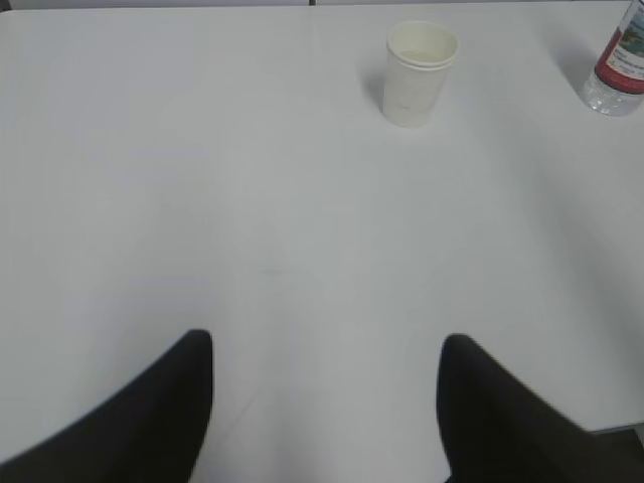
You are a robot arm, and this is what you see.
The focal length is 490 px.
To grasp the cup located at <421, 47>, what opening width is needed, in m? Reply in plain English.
A grasp on the cup located at <421, 47> requires a jaw opening of about 0.06 m.
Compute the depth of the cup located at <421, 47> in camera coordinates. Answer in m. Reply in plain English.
In this image, the depth of the cup located at <421, 47> is roughly 0.51 m.
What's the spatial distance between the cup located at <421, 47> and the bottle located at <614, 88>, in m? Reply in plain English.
Measured point to point, the cup located at <421, 47> and the bottle located at <614, 88> are 0.22 m apart.
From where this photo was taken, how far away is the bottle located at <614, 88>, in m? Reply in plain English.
The bottle located at <614, 88> is at a depth of 0.54 m.
